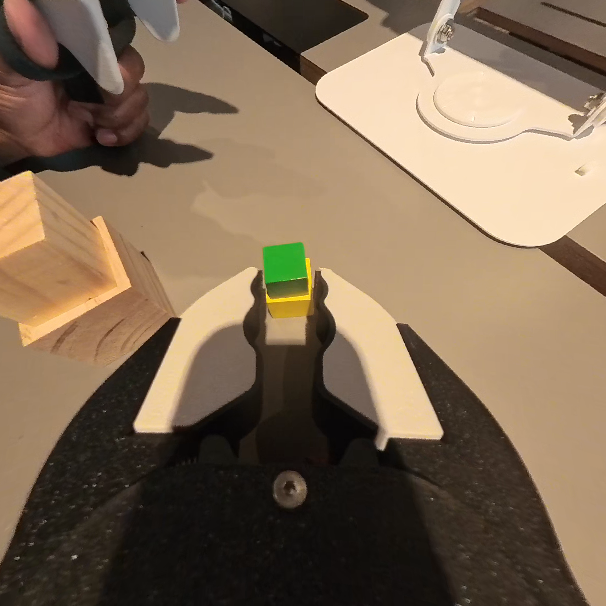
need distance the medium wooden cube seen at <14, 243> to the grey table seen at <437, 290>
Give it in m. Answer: approximately 0.197 meters
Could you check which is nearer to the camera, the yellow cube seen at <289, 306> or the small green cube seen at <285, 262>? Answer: the small green cube
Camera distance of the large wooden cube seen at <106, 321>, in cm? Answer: approximately 13.5 centimeters
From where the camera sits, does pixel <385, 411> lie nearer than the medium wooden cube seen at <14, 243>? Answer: yes
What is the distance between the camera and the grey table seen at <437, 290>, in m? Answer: approximately 0.175 meters
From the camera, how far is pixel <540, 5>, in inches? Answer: approximately 42.6 inches
